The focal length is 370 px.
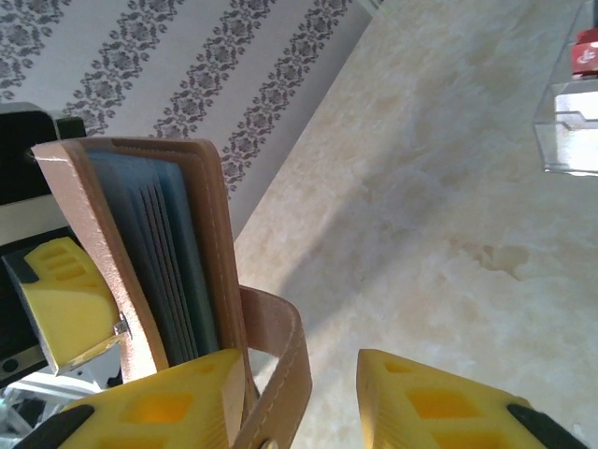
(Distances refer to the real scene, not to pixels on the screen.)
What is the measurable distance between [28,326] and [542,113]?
0.373 metres

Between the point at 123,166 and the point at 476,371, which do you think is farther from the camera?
the point at 476,371

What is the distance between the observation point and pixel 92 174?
7.3 cm

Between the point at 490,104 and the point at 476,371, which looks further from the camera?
the point at 490,104

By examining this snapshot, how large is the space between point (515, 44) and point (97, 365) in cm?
59.8

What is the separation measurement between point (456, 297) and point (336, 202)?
0.250 metres

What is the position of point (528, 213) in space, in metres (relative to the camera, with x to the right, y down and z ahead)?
(0.192, -0.012, 0.305)

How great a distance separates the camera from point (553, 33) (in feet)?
1.219

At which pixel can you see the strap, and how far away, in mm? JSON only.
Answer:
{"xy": [280, 374], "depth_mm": 88}

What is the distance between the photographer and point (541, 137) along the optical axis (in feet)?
0.976

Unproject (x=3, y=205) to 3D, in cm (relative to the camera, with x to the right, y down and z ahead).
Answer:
(-13.7, -1.1, 16.9)

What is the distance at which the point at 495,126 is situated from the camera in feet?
1.227

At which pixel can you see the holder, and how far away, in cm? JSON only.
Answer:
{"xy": [220, 234], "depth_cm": 9.0}

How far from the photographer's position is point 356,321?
0.399 m

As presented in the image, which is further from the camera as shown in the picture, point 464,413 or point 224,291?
point 224,291

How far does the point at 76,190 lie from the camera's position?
0.248ft

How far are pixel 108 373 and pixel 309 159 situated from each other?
451mm

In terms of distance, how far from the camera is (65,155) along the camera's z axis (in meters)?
0.072

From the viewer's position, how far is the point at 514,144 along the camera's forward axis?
34.7 centimetres
